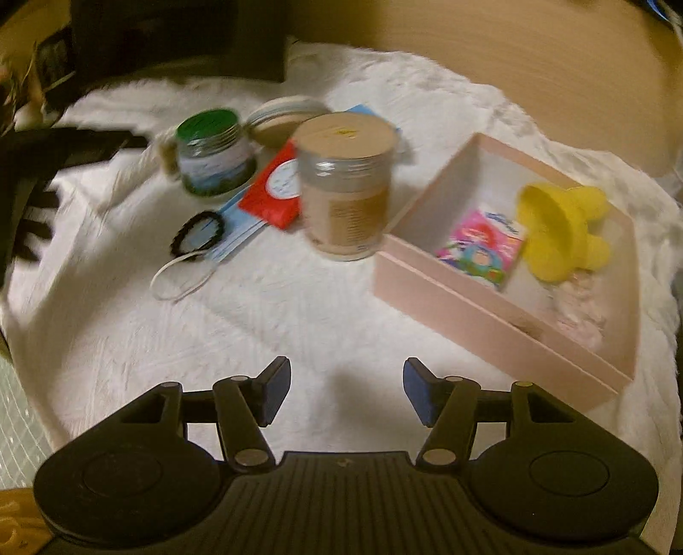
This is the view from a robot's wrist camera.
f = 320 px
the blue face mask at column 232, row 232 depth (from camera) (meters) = 0.305
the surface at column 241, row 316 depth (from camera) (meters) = 0.259
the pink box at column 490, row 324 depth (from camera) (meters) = 0.206
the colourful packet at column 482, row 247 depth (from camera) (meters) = 0.267
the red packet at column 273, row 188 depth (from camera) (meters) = 0.292
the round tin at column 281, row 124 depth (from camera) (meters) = 0.301
